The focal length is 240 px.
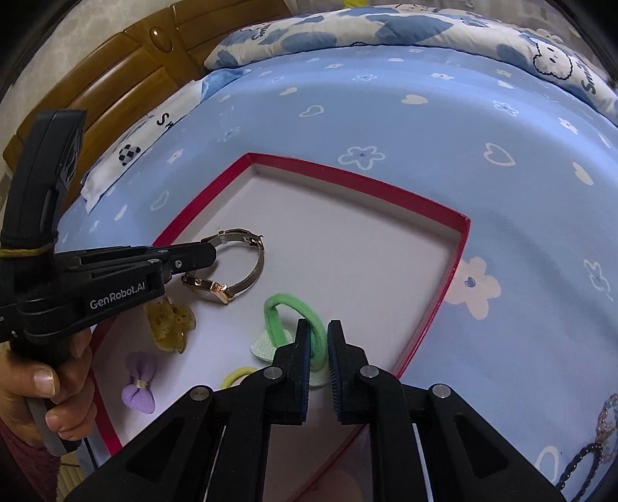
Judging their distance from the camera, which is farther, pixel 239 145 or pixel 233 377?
pixel 239 145

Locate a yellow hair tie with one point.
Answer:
(236, 377)

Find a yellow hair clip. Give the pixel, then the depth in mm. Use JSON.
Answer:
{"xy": [170, 321], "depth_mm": 142}

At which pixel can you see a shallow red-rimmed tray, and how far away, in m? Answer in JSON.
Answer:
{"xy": [348, 174], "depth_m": 0.167}

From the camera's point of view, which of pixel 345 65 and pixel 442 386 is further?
pixel 345 65

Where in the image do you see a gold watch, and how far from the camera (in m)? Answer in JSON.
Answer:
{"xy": [257, 270], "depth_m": 0.167}

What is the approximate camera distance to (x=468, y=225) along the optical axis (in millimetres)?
118

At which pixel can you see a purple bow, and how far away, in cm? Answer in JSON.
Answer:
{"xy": [139, 382], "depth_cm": 12.9}

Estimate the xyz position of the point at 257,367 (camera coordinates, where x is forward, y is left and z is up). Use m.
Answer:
(0.134, 0.034, -0.063)

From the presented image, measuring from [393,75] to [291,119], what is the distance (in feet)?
0.727

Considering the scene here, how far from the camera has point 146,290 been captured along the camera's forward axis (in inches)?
3.66

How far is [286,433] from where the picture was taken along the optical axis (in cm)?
10.9

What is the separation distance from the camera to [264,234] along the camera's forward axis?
190 millimetres

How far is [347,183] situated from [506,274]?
5.26 inches

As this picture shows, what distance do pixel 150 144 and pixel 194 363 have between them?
708mm

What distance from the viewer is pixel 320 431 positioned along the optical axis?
10.6 centimetres

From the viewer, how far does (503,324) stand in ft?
0.349

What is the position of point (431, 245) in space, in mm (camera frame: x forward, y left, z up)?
(144, -79, 13)

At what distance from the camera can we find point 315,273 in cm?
15.9

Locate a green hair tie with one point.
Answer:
[273,314]

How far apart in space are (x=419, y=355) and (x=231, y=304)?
12.8 cm

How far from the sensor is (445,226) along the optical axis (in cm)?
13.6

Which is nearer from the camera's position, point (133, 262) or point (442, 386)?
point (442, 386)
